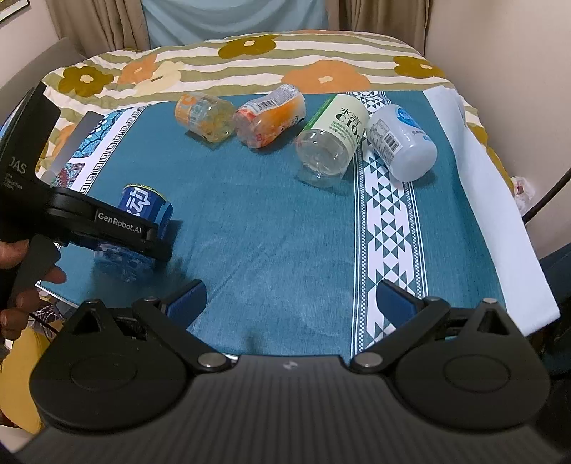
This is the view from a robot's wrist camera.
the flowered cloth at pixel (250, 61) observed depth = 34.2 inches
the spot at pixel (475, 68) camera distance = 27.0 inches
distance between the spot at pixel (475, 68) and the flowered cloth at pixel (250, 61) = 34.2 inches
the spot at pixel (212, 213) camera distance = 11.2 inches
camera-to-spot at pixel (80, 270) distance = 10.0 inches
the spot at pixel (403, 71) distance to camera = 30.0 inches
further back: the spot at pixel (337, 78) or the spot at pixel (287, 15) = The spot at pixel (287, 15)
